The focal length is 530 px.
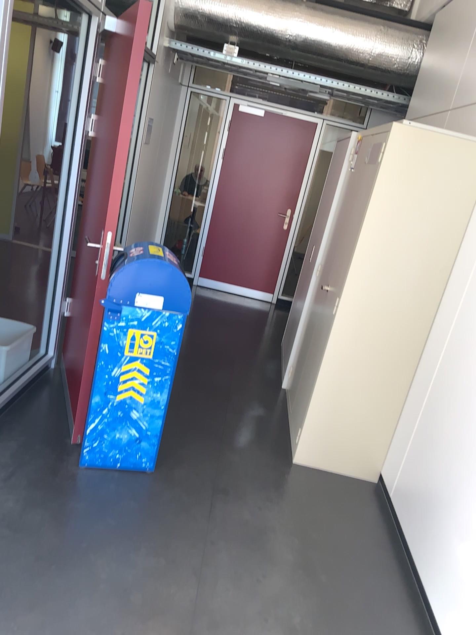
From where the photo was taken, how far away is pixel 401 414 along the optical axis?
290cm

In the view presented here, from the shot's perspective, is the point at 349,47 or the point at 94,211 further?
the point at 349,47

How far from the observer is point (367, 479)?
3.06m

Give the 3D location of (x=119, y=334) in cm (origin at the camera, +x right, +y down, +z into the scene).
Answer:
(-54, 9, 240)

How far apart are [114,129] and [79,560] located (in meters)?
1.79

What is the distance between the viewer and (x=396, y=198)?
2623 millimetres

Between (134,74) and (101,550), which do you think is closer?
(101,550)

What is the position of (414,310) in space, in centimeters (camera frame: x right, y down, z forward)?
(92, -3, 278)

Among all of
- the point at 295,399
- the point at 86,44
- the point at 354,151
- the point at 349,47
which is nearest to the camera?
the point at 86,44

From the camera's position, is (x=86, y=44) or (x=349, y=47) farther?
(x=349, y=47)

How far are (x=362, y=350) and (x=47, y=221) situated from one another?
1.98 metres

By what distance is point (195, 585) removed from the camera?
80.4 inches

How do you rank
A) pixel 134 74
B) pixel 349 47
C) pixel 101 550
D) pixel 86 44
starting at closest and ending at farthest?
pixel 101 550
pixel 134 74
pixel 86 44
pixel 349 47

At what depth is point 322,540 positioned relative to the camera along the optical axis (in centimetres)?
246

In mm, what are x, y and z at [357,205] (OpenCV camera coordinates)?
(630, -586, 2834)

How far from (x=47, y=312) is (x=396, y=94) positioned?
3.35 m

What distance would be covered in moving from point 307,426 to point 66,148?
2.10 metres

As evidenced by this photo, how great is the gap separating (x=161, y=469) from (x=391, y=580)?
1195 millimetres

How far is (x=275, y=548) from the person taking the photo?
234 cm

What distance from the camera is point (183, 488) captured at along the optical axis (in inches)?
102

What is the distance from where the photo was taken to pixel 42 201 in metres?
3.10

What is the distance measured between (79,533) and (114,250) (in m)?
1.22

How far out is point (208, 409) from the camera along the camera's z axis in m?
3.44
